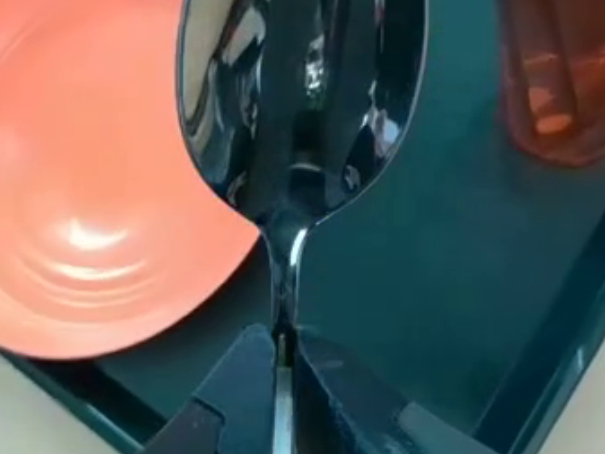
How far back from the lens is pixel (52, 69)?
A: 0.348 m
B: 0.734 m
C: 0.165 m
Answer:
A: 0.348 m
Depth order question: does pixel (408, 178) come after the spoon located at (300, 63) going away from the camera?
A: No
B: Yes
Answer:
B: Yes
pixel (148, 388) further than 0.6 m from cam
A: No
B: Yes
Answer:
A: No
Which one is closer up, pixel (96, 309) or pixel (412, 52)?
A: pixel (96, 309)
B: pixel (412, 52)
Answer:
B: pixel (412, 52)
